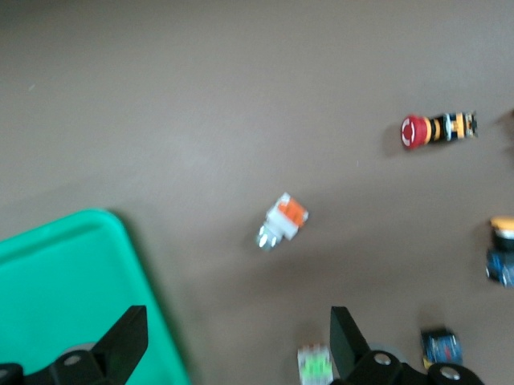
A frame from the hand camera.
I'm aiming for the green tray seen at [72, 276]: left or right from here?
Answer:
left
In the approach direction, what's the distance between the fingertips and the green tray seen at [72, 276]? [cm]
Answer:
roughly 20.2 centimeters
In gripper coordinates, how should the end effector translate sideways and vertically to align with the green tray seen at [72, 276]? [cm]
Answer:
left 21.4 centimeters, down 5.2 centimeters
